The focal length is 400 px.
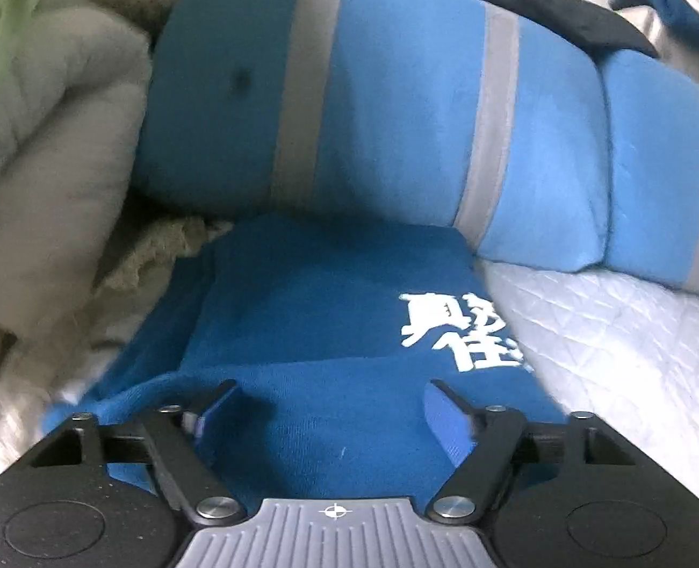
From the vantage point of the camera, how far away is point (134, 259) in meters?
0.326

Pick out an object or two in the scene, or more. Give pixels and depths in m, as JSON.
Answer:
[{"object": "folded dark blue garment", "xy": [328, 304], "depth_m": 0.245}, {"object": "quilted white bed cover", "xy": [633, 359], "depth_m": 0.306}]

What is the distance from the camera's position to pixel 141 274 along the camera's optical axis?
317 millimetres

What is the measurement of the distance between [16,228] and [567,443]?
1.090 feet

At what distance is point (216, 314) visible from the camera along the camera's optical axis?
0.221 meters

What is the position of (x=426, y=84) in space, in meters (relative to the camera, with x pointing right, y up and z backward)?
(0.078, 0.200, -0.362)

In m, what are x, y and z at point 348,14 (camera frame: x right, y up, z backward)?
(0.001, 0.275, -0.341)

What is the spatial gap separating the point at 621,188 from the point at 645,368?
0.242 meters

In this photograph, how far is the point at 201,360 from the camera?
0.180 meters

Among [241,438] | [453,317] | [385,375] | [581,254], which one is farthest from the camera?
[581,254]

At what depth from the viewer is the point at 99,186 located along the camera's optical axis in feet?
0.941

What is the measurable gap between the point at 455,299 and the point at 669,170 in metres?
0.402

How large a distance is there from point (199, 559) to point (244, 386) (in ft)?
0.378

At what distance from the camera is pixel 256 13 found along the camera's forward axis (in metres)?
0.333

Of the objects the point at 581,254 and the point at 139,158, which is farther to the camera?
the point at 581,254

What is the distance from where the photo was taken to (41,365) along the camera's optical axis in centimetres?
20.7

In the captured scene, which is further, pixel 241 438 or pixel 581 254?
pixel 581 254

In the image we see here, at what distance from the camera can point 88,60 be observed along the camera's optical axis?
0.820ft
